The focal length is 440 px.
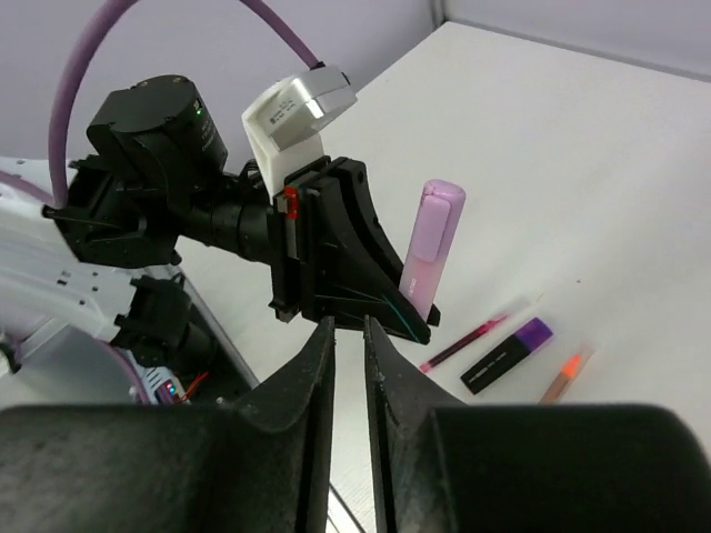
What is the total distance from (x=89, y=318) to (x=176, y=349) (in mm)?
97

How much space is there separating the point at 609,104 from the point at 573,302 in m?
0.327

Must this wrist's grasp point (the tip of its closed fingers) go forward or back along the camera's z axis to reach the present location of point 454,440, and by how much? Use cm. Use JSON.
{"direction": "back", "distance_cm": 11.5}

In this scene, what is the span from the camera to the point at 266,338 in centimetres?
57.3

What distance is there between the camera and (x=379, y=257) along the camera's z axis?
0.290 metres

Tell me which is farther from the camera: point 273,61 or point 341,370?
point 273,61

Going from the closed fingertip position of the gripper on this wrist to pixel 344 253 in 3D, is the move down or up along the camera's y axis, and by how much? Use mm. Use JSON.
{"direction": "up", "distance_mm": 29}

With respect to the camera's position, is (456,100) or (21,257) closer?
(21,257)

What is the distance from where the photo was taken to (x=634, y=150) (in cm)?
55.2

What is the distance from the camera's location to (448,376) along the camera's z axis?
46.8cm

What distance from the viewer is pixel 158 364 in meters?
0.489

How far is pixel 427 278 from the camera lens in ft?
0.879

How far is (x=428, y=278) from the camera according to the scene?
0.268 meters

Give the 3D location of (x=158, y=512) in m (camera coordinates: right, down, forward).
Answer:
(-0.014, 0.017, 0.030)

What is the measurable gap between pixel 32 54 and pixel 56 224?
0.413 m

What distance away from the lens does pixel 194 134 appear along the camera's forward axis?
25.3 centimetres

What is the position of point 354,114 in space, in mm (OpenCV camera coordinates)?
(3, -276, 783)

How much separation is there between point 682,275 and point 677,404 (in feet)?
0.458

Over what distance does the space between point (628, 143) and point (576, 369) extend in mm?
326

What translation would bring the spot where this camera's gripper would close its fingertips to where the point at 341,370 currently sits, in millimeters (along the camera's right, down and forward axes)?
(-12, 100, 364)

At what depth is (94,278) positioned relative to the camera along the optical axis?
44.2 cm

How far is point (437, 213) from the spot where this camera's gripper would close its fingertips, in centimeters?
11.2

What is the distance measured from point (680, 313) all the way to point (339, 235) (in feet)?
1.247

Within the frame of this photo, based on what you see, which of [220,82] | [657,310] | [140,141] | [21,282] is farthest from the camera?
[220,82]

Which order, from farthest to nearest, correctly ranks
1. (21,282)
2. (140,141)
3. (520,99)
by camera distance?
(520,99)
(21,282)
(140,141)

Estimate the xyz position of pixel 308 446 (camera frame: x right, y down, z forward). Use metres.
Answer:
(-0.007, 0.028, 0.069)

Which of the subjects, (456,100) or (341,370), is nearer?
(341,370)
